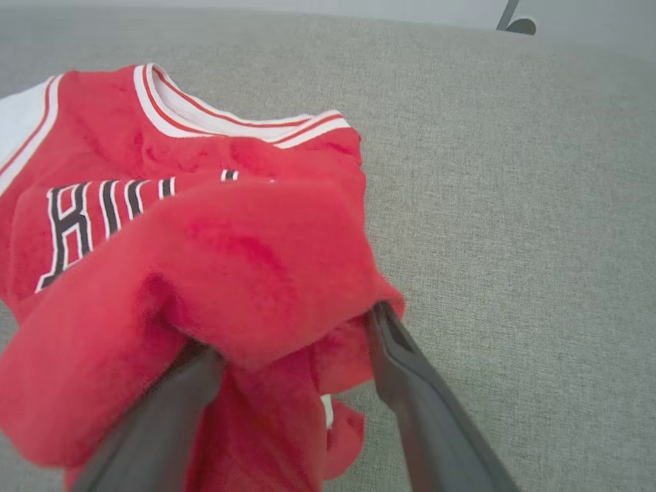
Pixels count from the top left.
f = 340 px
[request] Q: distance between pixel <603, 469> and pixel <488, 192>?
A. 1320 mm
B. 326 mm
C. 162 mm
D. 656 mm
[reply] C.
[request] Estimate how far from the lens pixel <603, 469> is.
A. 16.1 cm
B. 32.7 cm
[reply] A.
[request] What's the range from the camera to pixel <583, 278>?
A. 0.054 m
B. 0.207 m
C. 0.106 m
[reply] B.
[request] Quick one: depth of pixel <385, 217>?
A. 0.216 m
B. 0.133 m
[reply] A.
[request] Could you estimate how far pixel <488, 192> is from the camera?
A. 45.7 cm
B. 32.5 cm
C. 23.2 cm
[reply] C.
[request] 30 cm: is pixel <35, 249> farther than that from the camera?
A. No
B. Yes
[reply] A.
